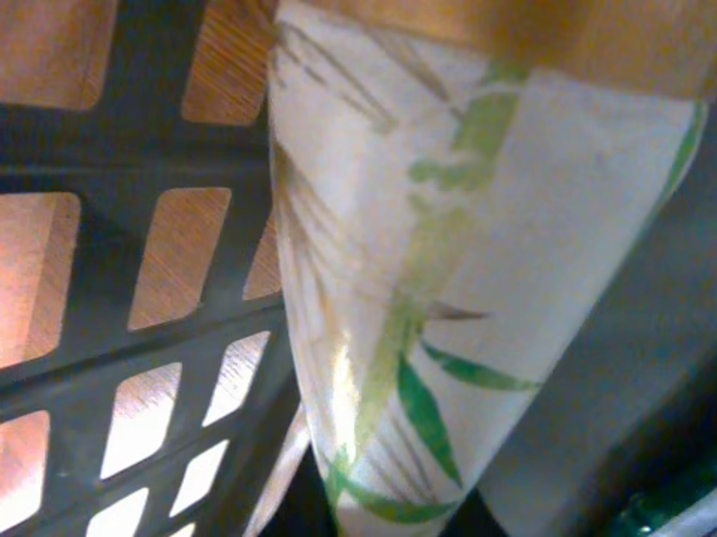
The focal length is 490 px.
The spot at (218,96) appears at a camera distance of 2.6 inches.
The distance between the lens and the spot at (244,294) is 3.8 inches.
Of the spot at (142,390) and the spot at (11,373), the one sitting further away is the spot at (142,390).
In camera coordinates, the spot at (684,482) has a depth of 3.3 inches.
